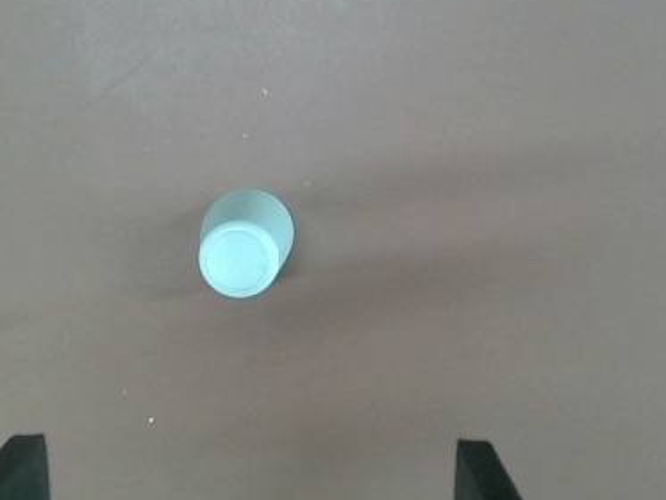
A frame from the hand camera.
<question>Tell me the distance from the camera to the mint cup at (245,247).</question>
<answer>19.0 in</answer>
